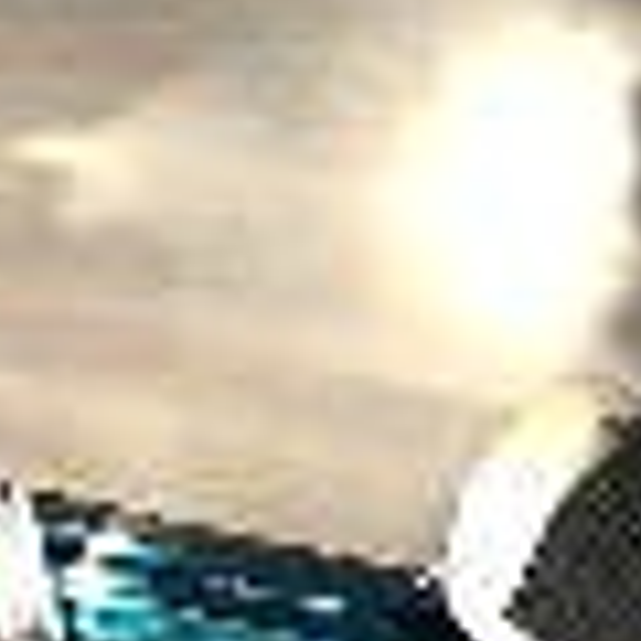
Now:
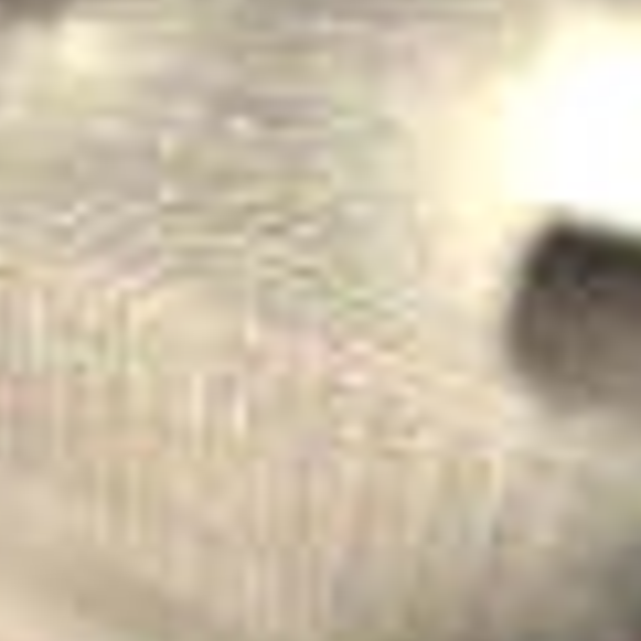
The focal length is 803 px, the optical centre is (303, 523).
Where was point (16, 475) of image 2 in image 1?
[179, 292]
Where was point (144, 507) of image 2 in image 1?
[263, 294]
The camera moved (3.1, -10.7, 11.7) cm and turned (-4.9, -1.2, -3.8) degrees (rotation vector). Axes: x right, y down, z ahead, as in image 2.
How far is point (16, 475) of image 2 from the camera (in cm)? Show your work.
Same point in image 1: (179, 292)
Lens distortion: too large to triangulate
Depth by eye ~ 17.8 cm
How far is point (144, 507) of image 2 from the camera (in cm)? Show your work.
Same point in image 1: (263, 294)
Lens distortion: small
With the camera's turn undone = (263, 294) rotated by (4.9, 1.2, 3.8) degrees = (297, 216)
Shift in y = 216 - 507 = -291 px
Pixels from centre = 216 - 523 = -307 px
Depth = (focal length * move down - pixels from centre * move ahead) / shift = (803 * (-10.7) - (-307) * 11.7) / (-291) = (-8592.1 - (-3591.9)) / (-291) = -5000.2 / (-291) = 17.2 cm
